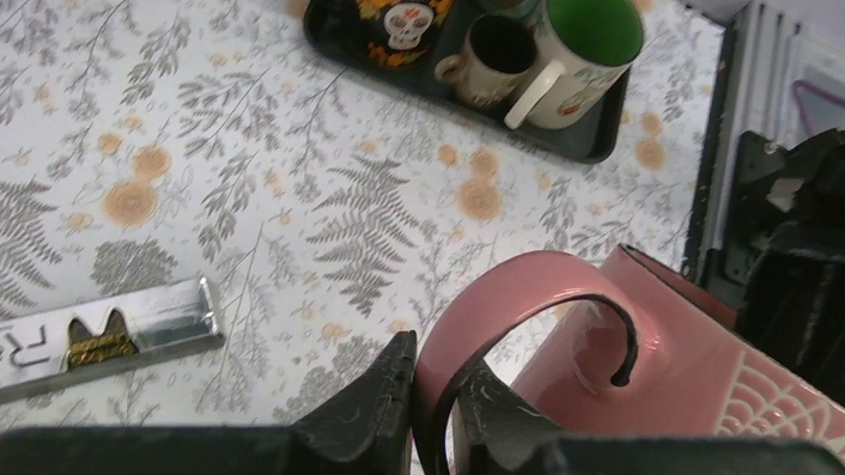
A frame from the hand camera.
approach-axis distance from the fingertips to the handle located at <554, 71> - 35.9 centimetres
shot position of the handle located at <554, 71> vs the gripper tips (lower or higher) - higher
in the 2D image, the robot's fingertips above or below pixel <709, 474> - above
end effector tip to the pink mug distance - 5.8 centimetres
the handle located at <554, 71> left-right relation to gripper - right
